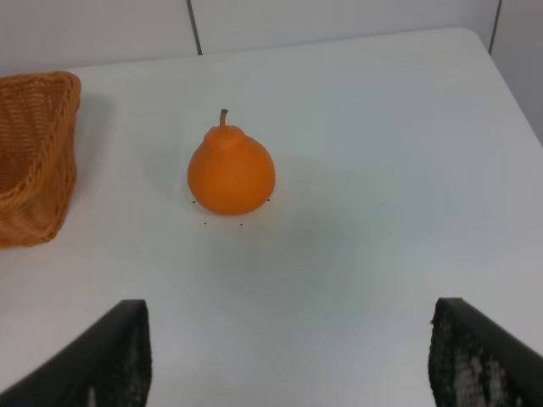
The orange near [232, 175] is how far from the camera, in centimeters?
46.3 centimeters
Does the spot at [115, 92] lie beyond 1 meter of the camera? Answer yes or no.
No
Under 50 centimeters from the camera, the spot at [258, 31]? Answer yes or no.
No
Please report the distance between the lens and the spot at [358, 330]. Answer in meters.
0.404 meters
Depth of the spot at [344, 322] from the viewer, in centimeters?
40.9 centimeters
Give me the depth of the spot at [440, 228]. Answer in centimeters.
45.9 centimeters
